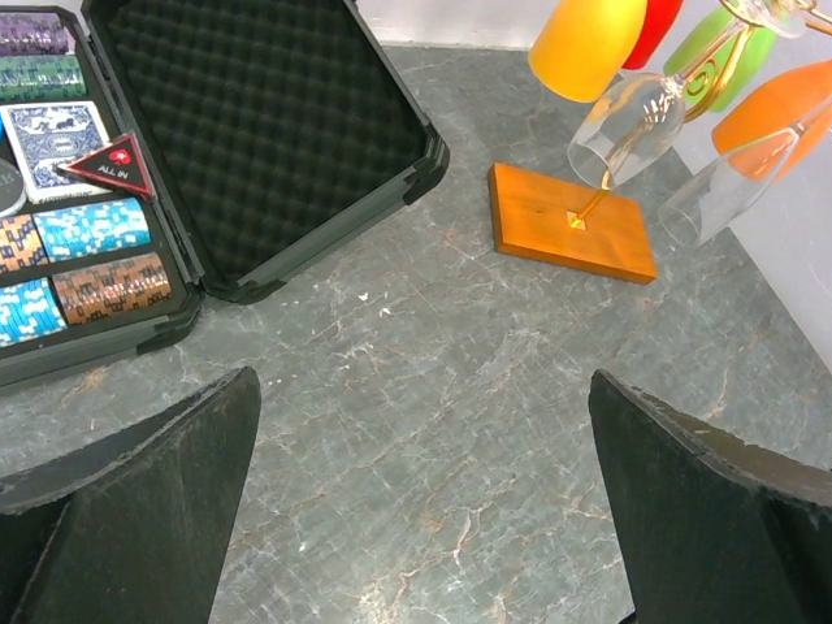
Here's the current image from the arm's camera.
[request] Along the gripper's pointing direction, how far is the fingertip plane from the black case at (254, 90)? Answer in a sentence.
[reply] The black case at (254, 90) is 357 millimeters ahead.
[request] Give the horizontal offset in the image from the fingertips to the black case at (254, 90). Answer in a sentence.
[reply] My estimate is 144 millimeters left.
